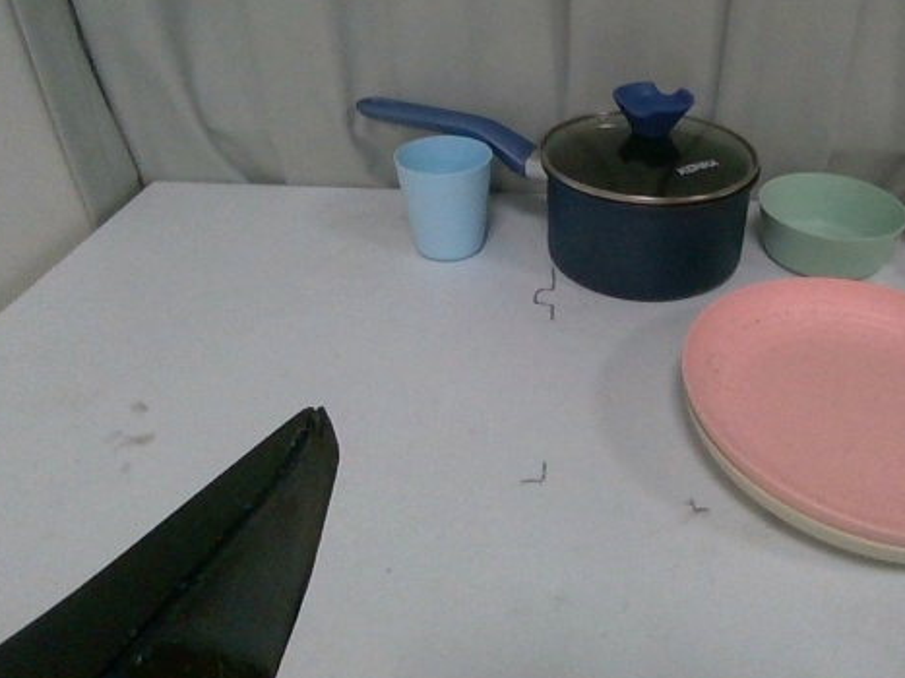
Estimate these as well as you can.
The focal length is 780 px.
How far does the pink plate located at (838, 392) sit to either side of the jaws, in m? 0.163 right
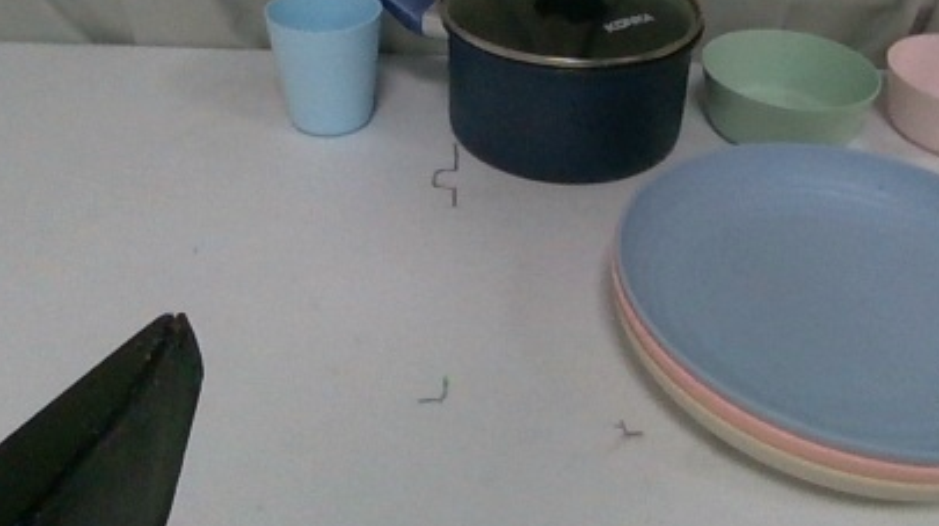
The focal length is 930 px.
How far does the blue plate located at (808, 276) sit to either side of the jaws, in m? 0.171 right
